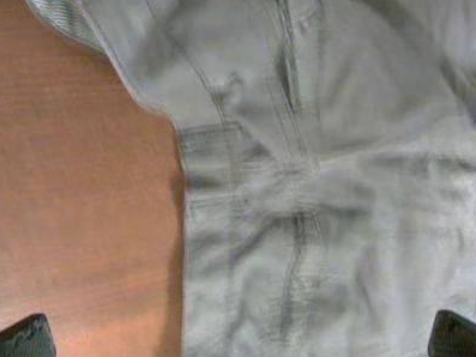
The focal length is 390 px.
Q1. Looking at this frame, how far are the fingertips from the shorts at pixel x=363, y=185? Tell me briefly.
A1. 28.2 cm away.

